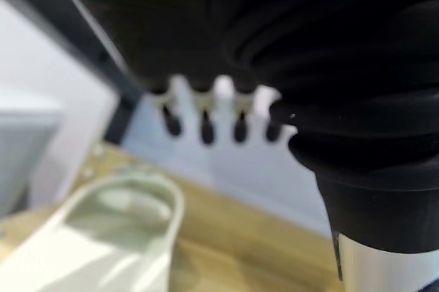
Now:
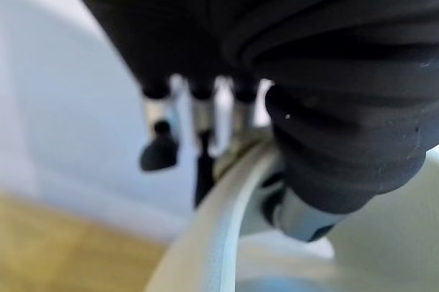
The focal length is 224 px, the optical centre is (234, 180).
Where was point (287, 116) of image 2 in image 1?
on the gripper
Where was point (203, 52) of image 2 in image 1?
on the gripper
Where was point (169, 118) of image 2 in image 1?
moved
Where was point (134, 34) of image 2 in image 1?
on the gripper
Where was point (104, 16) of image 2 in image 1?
on the gripper
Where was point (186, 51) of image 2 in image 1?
on the gripper
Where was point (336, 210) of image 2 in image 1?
on the gripper
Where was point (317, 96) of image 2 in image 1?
on the gripper
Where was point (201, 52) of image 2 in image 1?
on the gripper
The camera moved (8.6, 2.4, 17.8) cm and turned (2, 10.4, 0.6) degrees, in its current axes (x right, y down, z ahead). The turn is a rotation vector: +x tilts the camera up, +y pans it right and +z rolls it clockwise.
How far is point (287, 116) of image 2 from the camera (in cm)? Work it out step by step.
Same point in image 1: it moves with the camera, so can't triangulate
Depth ≈ 7.0 cm
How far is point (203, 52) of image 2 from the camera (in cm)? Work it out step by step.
Same point in image 1: it moves with the camera, so can't triangulate
Depth ≈ 8.2 cm
